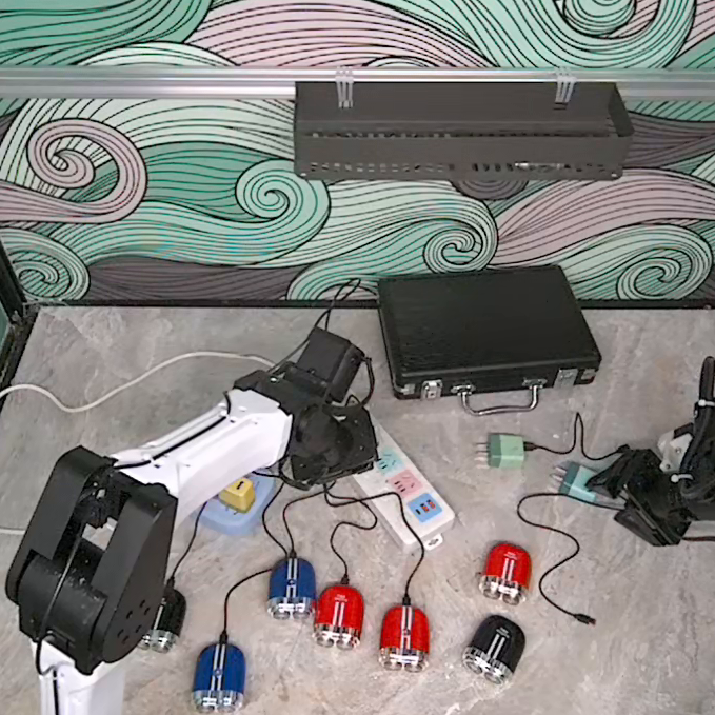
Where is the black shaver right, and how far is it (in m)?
(497, 646), 0.852 m
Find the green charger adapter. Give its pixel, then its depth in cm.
(499, 450), 103.3 cm
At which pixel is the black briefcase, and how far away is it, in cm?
(531, 320), 116.1 cm
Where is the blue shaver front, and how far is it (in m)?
(218, 672), 0.834 m
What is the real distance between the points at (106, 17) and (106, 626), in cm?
74.4
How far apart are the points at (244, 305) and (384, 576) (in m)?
0.514
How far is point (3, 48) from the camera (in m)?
0.959
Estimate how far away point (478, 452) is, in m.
1.052
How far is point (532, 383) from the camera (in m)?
1.094
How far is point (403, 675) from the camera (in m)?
0.857
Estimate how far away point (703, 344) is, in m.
1.188
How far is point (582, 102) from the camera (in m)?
0.970
